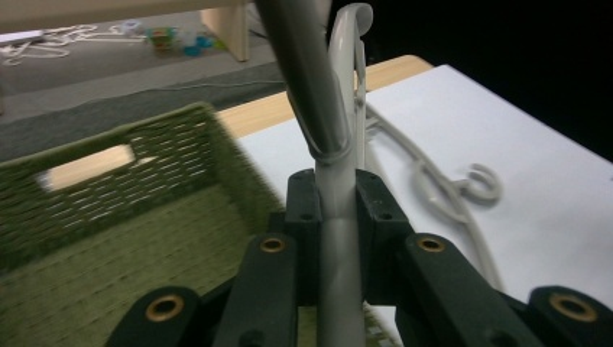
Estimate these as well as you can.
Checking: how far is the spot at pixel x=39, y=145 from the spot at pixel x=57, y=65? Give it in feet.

2.0 feet

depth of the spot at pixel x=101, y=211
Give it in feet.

1.2 feet

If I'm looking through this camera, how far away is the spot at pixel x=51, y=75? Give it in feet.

5.1 feet

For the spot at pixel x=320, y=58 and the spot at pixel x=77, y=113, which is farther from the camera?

The spot at pixel x=77, y=113

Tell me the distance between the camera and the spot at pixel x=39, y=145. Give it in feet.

4.2 feet

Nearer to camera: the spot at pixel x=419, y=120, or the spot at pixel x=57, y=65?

The spot at pixel x=419, y=120

